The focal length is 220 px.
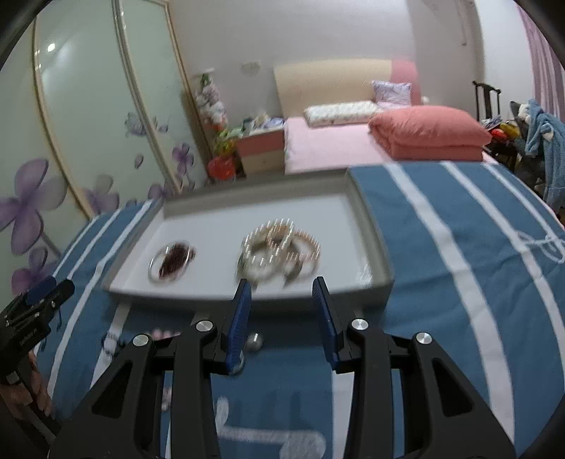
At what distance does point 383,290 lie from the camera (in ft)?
0.49

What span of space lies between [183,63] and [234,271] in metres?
2.40

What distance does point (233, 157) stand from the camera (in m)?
2.00

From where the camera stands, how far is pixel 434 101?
5.480 ft

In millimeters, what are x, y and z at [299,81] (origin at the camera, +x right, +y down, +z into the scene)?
(163, -1390, 1706)

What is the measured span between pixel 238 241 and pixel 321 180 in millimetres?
148

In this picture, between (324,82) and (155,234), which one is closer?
(155,234)

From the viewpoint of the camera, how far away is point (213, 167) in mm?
1920

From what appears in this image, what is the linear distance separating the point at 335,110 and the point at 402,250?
1.78m

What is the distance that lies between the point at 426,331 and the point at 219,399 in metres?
0.18

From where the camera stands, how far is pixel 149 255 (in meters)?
0.28

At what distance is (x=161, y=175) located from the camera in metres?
1.43

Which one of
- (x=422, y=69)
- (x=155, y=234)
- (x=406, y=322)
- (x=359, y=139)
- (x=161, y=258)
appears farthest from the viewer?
(x=422, y=69)

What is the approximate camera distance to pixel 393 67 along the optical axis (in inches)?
58.73

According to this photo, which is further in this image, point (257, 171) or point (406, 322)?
point (257, 171)

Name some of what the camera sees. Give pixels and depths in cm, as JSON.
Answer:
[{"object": "grey tray", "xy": [219, 211], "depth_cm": 33.3}, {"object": "silver ball", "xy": [254, 341], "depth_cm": 15.6}]

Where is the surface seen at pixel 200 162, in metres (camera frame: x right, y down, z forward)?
(-0.833, -0.678, 2.040)

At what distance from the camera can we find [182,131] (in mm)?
1693
